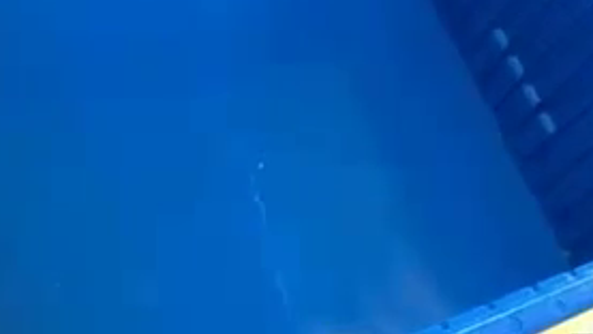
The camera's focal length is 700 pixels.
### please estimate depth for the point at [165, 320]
476 mm.

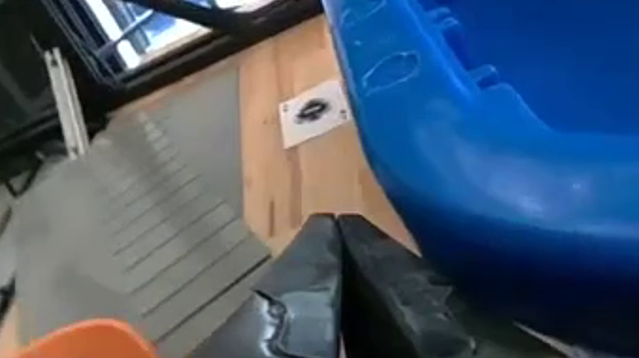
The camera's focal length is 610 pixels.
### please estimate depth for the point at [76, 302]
470 mm.

